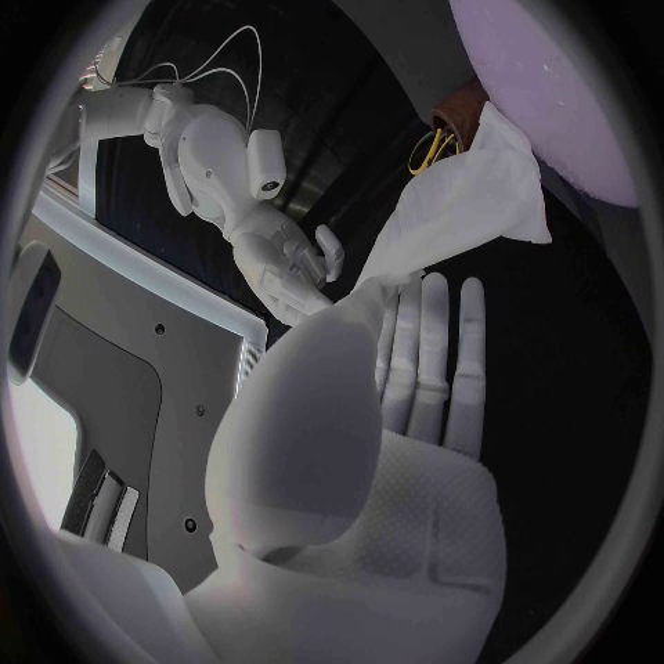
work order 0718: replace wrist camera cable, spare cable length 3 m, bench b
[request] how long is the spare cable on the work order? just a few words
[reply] 3 m
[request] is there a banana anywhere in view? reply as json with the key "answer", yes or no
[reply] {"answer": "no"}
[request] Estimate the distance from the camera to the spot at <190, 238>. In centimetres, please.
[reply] 100.4cm
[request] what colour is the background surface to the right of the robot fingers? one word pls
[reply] black
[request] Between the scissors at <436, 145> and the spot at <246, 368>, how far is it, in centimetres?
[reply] 145.6cm
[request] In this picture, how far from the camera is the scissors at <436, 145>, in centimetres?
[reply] 22.4cm
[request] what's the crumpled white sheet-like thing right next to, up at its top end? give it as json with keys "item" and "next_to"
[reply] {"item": "crumpled white sheet", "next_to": "brown holder"}
